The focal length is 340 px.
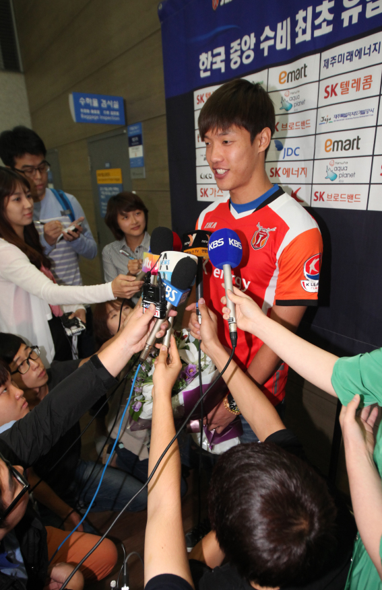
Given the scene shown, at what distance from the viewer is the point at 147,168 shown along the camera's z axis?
2874 millimetres

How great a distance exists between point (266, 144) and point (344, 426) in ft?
3.34

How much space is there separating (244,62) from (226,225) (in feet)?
3.32

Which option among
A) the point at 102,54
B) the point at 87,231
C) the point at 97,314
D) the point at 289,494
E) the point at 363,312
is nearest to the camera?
the point at 289,494

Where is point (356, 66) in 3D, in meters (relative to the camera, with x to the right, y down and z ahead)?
(0.63, -0.87, 1.35)

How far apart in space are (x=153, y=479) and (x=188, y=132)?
2.13 metres

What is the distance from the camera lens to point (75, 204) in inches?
101

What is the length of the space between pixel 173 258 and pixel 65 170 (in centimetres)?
443

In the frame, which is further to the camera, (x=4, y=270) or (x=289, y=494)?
(x=4, y=270)

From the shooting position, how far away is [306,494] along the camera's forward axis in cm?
64

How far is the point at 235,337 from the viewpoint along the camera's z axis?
0.88 metres

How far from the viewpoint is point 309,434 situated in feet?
6.33

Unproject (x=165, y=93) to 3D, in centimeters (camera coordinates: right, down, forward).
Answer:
(-18, -140, 248)

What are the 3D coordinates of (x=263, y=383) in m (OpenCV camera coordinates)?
(0.27, 0.33, 1.27)

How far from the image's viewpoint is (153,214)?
9.45 ft

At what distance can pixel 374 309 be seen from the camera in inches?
57.0

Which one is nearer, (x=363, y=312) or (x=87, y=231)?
(x=363, y=312)

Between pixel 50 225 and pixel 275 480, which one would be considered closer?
pixel 275 480

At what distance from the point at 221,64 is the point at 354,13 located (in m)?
0.80

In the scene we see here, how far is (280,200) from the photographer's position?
1282 millimetres

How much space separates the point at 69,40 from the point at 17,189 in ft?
10.2

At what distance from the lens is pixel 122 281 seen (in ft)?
4.65

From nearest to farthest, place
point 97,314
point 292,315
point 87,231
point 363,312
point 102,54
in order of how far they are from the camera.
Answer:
1. point 292,315
2. point 363,312
3. point 97,314
4. point 87,231
5. point 102,54
